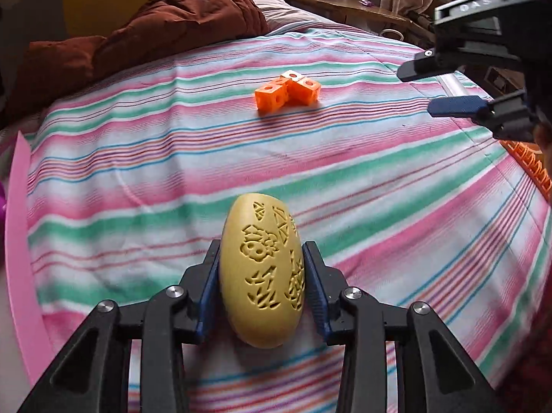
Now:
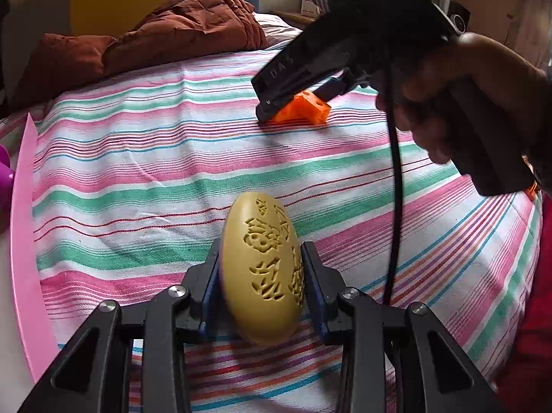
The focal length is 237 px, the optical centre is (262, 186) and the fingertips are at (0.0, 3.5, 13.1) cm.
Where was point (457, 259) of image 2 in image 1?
[469, 274]
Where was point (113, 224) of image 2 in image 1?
[102, 257]
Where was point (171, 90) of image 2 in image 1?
[162, 91]
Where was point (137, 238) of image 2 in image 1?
[126, 272]
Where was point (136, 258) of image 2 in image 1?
[125, 294]
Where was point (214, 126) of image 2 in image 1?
[206, 134]
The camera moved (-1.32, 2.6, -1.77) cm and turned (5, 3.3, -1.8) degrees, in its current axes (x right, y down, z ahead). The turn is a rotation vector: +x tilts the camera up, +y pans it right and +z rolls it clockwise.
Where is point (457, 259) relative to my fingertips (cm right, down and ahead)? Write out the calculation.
Match in image 1: (469, 274)
Lens distortion: too large to triangulate
Estimated depth ≈ 12.2 cm
Right of the camera ≈ 14.2 cm
Down from the camera ≈ 5.4 cm
Offset = (right, down, depth) - fingertips = (14.2, 5.4, 12.2) - (0.0, 3.5, 13.1) = (14.2, 1.9, -0.9) cm
Between the fingers? no
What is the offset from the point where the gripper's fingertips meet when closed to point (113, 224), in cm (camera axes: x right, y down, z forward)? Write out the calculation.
Match in image 1: (102, 257)
Lens distortion: too large to triangulate
Estimated depth ≈ 12.3 cm
Right of the camera ≈ -9.1 cm
Down from the camera ≈ 2.4 cm
Offset = (right, down, depth) - fingertips = (-9.1, 2.4, 12.3) - (0.0, 3.5, 13.1) = (-9.1, -1.1, -0.8) cm
Between the fingers? no
